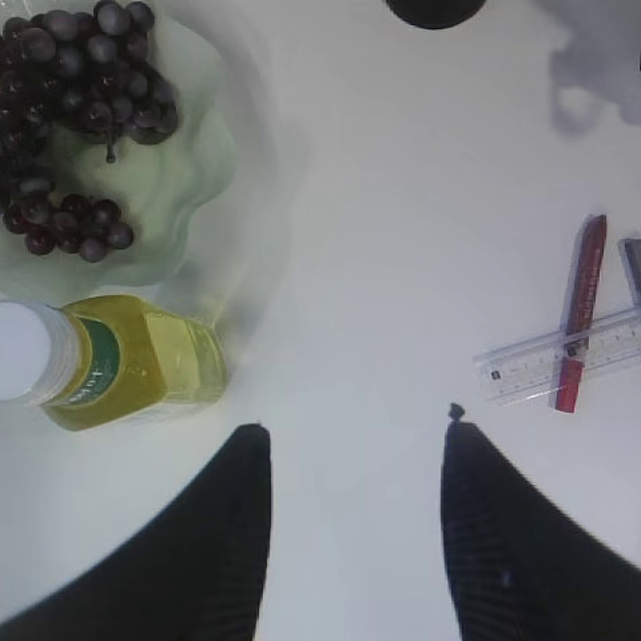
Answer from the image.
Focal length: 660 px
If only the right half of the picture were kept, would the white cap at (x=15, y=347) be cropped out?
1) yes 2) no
1)
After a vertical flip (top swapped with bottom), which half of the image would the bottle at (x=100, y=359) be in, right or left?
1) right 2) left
2)
